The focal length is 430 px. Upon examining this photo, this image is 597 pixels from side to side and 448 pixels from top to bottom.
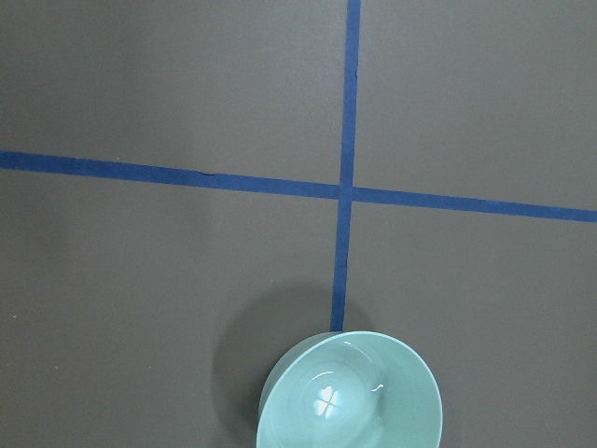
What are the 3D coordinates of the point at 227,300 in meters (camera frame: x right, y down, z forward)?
(-0.046, 0.048, 0.279)

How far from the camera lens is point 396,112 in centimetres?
31.1

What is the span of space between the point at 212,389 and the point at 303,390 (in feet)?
0.198

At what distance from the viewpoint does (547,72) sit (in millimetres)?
349

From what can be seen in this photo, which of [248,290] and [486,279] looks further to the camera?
[486,279]

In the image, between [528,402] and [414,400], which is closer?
[414,400]

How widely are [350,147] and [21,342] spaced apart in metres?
0.236

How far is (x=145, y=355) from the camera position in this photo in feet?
0.870

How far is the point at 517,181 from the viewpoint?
1.124 ft

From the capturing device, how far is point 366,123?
305mm

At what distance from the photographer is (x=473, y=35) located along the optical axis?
32.9 centimetres

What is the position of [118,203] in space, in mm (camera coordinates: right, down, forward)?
(-108, -14, 260)

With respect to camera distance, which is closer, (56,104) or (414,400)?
(56,104)

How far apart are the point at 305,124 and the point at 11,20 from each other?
0.591 feet

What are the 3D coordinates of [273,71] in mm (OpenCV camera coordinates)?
(-16, -102, 285)

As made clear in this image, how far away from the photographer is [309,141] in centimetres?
29.3

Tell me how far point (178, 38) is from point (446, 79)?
0.631 ft

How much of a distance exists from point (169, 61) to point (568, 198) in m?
0.327

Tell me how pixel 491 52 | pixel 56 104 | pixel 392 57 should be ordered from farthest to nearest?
pixel 491 52 → pixel 392 57 → pixel 56 104

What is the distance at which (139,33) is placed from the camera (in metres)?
0.261

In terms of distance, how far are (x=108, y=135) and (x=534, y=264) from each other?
32.9cm

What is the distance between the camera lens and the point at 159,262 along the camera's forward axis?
26.7 centimetres

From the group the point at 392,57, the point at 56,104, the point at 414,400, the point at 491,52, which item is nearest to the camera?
the point at 56,104
